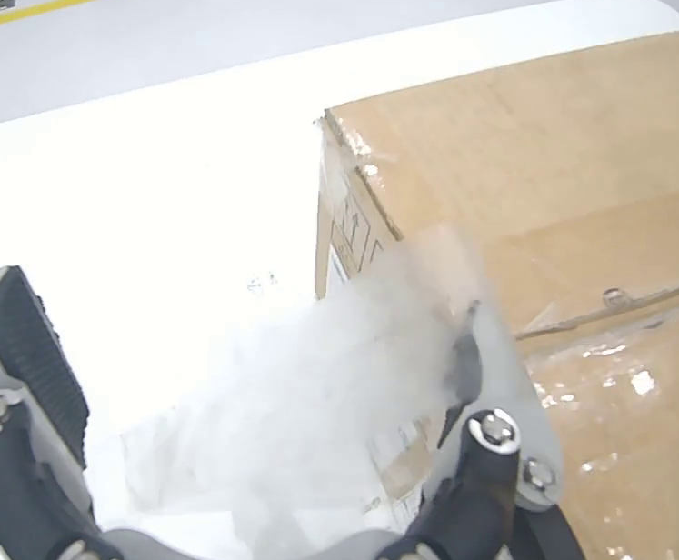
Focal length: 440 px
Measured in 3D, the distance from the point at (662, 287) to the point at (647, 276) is 5 mm.
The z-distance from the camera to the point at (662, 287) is 152 mm.
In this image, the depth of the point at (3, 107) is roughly 1284 mm.
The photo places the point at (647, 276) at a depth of 154 mm.
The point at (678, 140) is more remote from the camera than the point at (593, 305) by 44 mm.
